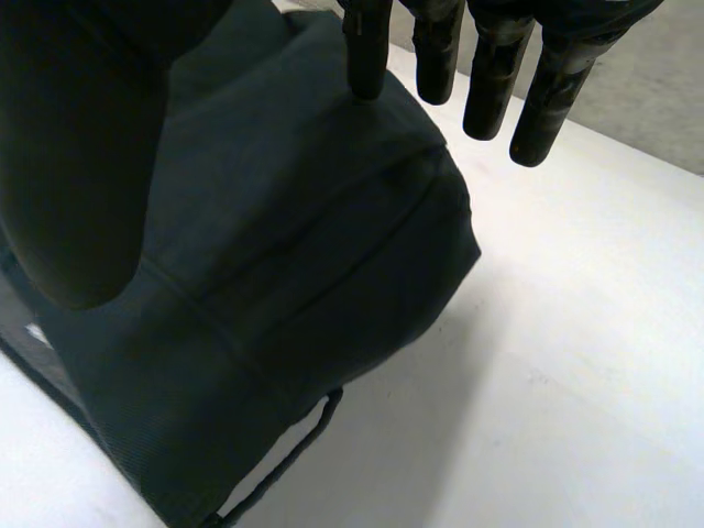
the spot at pixel (x=418, y=400) or the drawstring at (x=276, y=468) nearer to camera
Options: the spot at pixel (x=418, y=400) | the drawstring at (x=276, y=468)
the drawstring at (x=276, y=468)
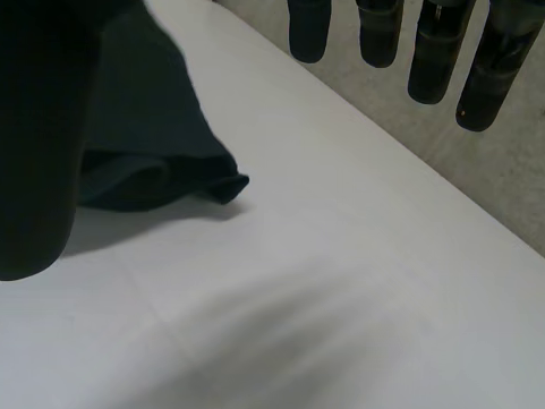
the spot at pixel (x=163, y=318) or the spot at pixel (x=362, y=296) nearer to camera
Options: the spot at pixel (x=362, y=296) | the spot at pixel (x=163, y=318)
the spot at pixel (x=163, y=318)
